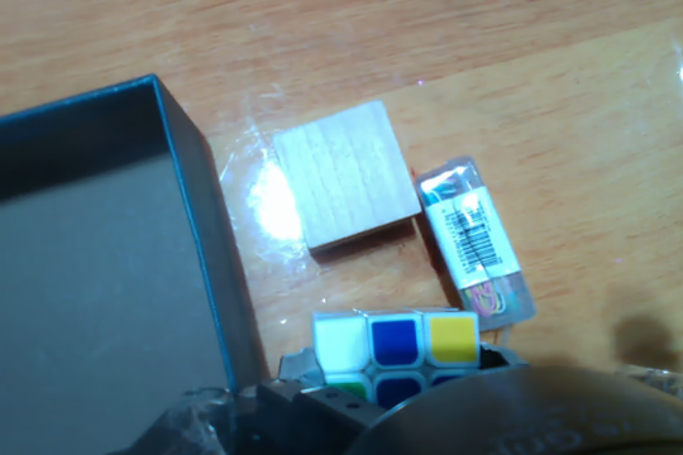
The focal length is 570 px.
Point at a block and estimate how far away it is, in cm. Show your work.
Position in the image: (344, 169)
Opposite edges: (327, 118), (366, 231)
Apparent span = sqrt((366 - 327)^2 + (231 - 118)^2) = 120 px
Actual span: about 4.9 cm
Distance from the camera = focal length * actual span / apparent span = 570 * 4.9 / 120 = 23.3 cm
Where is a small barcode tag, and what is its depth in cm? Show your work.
Position in the image: (466, 221)
Opposite edges: (455, 198), (489, 278)
Apparent span = sqrt((489 - 455)^2 + (278 - 198)^2) = 87 px
Actual span: about 3.4 cm
Distance from the camera = focal length * actual span / apparent span = 570 * 3.4 / 87 = 22.3 cm
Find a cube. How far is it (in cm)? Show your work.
Position in the image: (395, 327)
Opposite edges: (368, 341), (422, 339)
Apparent span = sqrt((422 - 368)^2 + (341 - 339)^2) = 54 px
Actual span: about 1.6 cm
Distance from the camera = focal length * actual span / apparent span = 570 * 1.6 / 54 = 16.9 cm
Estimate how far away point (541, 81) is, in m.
0.281
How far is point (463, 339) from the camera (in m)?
0.166
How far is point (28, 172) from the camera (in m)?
0.271
